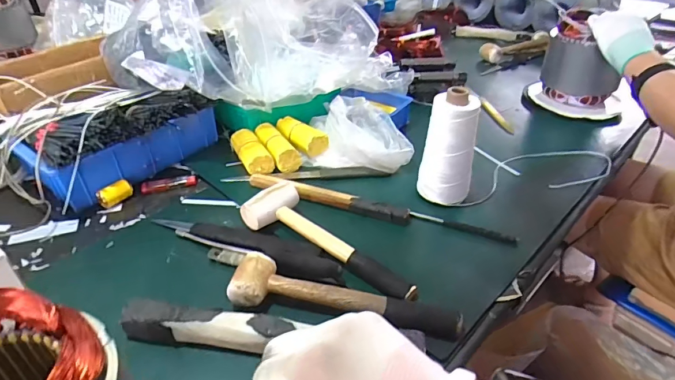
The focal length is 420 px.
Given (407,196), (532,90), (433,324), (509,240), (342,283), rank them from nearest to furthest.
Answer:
(433,324)
(342,283)
(509,240)
(407,196)
(532,90)

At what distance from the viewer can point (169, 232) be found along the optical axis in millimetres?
607

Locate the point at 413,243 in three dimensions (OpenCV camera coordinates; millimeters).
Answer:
(112, 79, 615)

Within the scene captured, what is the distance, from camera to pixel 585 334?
0.83 metres

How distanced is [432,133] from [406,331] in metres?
0.30

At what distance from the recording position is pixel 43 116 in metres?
0.67

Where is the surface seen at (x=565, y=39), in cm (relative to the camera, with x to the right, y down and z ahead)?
(48.9, -32.2, 90.3)

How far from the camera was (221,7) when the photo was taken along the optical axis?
2.825ft

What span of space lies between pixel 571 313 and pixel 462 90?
0.58 m

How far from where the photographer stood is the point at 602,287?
949 mm

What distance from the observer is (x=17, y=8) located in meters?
1.24

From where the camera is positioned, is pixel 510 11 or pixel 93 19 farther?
pixel 510 11

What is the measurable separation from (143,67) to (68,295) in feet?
1.25

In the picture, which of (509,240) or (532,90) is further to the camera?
(532,90)

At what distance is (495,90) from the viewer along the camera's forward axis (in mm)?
1177

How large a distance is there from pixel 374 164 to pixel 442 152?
13.2 cm

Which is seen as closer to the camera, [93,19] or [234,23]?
[234,23]

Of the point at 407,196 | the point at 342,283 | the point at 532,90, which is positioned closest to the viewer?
the point at 342,283

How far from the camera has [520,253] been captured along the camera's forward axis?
0.57 meters

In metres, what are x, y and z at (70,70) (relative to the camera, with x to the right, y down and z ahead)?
(-0.494, -0.221, 0.779)

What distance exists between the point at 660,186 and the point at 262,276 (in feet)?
3.68

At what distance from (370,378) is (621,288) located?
94.9 cm

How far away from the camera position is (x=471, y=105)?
0.58 metres
